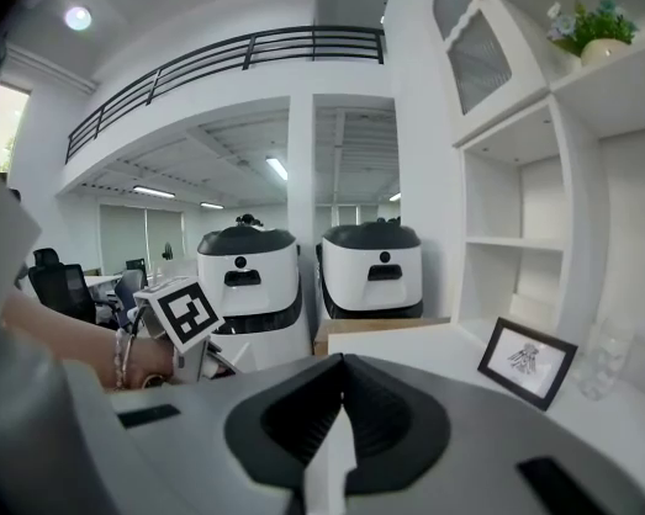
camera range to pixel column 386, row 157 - 322.6 cm
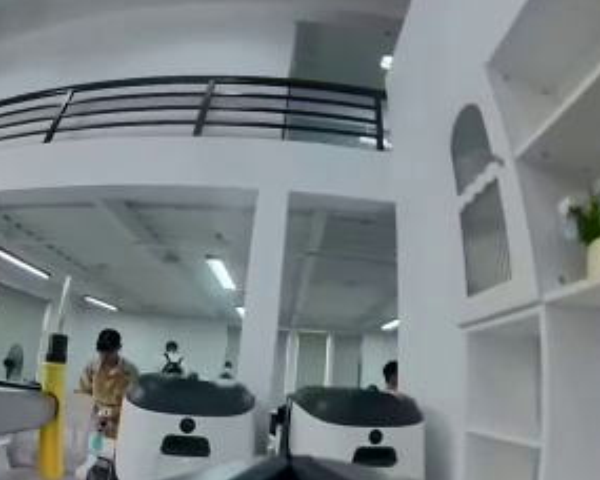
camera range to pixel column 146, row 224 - 336.5 cm
